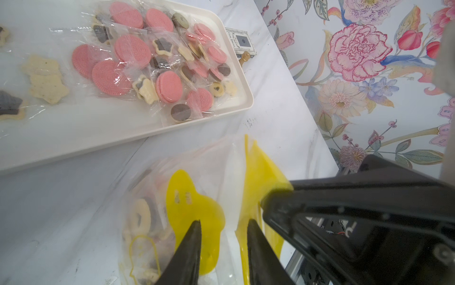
Question: How far ahead of your fingertips is the cream tray @ 245,99, counting only the way the gripper faces?
[A] 1.294 meters [B] 0.290 meters [C] 0.785 meters [D] 0.477 meters
Answer: [B]

Question: Gripper needs to face the cream tray @ 245,99. What's the shift across and up/down?
[A] left 0.045 meters and up 0.002 meters [B] right 0.045 meters and up 0.002 meters
Answer: [B]

